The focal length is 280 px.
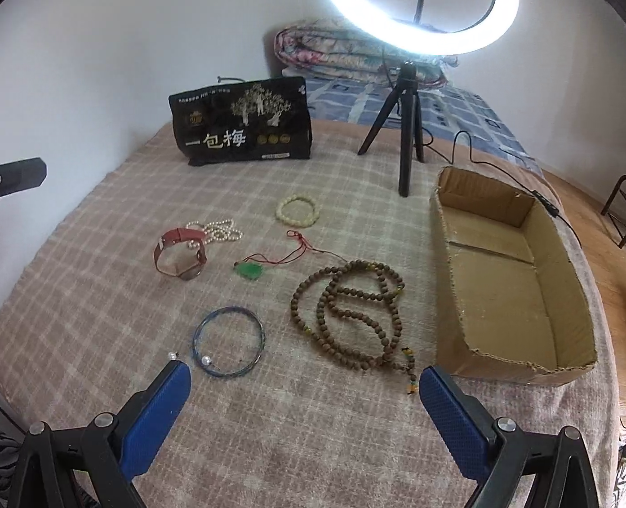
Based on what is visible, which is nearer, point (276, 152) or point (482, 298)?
point (482, 298)

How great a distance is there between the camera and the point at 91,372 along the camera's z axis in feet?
0.657

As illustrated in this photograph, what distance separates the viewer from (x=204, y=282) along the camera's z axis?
279 mm

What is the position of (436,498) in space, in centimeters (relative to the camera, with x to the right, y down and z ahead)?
(9.9, 18.2, 13.2)

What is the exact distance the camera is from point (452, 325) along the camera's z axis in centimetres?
18.4

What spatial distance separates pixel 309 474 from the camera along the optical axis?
0.155 meters

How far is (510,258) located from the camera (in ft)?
0.954

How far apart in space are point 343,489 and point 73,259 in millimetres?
459

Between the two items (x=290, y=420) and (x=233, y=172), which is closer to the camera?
(x=290, y=420)

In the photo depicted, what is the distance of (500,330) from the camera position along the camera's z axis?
22.5 cm

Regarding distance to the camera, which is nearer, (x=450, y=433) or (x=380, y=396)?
(x=450, y=433)

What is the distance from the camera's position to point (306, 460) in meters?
0.162

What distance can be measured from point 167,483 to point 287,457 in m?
0.107

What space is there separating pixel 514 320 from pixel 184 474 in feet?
1.136

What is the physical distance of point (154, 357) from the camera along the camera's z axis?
8.63 inches

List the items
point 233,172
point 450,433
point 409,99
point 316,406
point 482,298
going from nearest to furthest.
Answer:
point 450,433, point 316,406, point 482,298, point 409,99, point 233,172

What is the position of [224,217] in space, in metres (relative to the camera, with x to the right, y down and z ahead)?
(-0.117, -0.050, 0.352)

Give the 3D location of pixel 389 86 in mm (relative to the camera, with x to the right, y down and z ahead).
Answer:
(318, -698, 959)

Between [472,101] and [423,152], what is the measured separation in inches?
36.15

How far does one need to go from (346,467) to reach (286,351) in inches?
4.40

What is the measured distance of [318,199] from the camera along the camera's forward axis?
0.371 meters

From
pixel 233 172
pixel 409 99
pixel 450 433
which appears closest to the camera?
pixel 450 433

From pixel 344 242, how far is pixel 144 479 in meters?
0.319
